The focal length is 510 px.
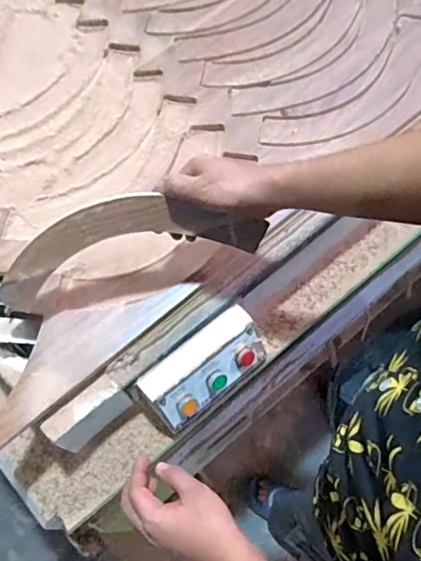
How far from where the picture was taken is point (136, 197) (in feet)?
2.03

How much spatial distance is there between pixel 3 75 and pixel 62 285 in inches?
15.71

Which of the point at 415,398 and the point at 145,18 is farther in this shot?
the point at 145,18

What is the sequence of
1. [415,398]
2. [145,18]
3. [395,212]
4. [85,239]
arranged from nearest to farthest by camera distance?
[415,398] → [395,212] → [85,239] → [145,18]

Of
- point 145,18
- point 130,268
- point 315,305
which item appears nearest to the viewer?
point 130,268

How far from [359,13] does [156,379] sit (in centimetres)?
68.9

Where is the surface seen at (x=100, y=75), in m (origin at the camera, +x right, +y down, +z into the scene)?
(-0.179, -0.314, 0.890)

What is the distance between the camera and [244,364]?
742 millimetres

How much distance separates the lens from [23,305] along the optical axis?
664 millimetres

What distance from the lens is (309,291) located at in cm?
86.2

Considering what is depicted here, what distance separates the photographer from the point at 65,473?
73.9 centimetres

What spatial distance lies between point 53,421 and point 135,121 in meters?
0.48

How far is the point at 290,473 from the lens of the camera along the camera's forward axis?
144.6 centimetres

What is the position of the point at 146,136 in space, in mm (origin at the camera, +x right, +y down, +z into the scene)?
(-101, -210, 838)

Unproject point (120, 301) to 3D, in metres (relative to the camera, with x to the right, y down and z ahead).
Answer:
(-0.126, 0.037, 0.713)

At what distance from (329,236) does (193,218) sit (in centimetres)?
35.8

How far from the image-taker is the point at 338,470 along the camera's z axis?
0.50 meters

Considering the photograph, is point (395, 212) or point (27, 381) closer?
point (395, 212)

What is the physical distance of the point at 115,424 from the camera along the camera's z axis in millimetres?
747

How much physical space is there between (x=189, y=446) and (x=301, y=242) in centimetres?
47.2

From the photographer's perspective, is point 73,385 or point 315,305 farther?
point 315,305

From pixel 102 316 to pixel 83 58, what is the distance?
1.498 feet

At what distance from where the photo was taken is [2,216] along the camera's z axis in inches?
30.35
